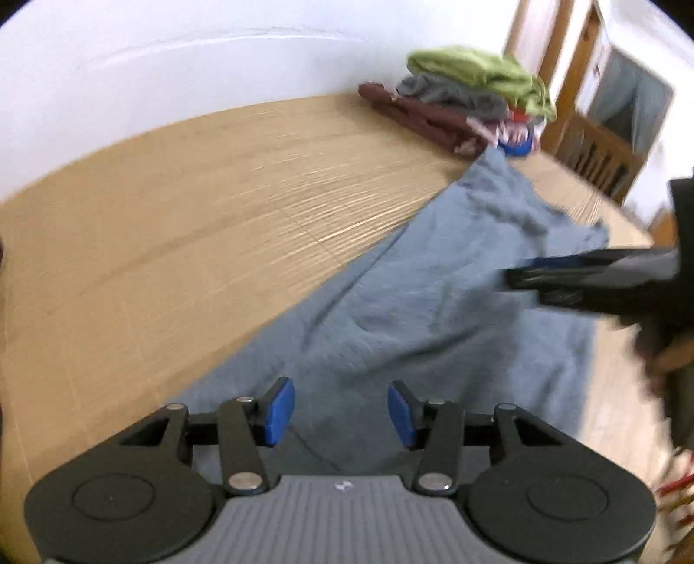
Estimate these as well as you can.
### In terms of distance from the camera, by what margin does the spot at pixel [445, 45] exceed the grey-blue garment located at [433, 303] (cm)? Roughly is fine. Reply in plain English.
By about 43 centimetres.

### depth of the wooden desk located at [182, 242]
(in cm) Roughly is fine. Reply in plain English.
It's 28 centimetres away.

### Which one is closer up, the spot at pixel [358, 166] or the spot at pixel [119, 241]? Reply in plain English.
The nearer one is the spot at pixel [119, 241].

### Need depth of the spot at pixel [279, 489] from the camera. (in cm) Roughly is fine. Reply in plain English.
It's about 6 centimetres away.

### What's the depth of the spot at pixel [407, 179] in this frame (cm)? Roughly is fine. Reply in plain English.
About 42 centimetres from the camera.

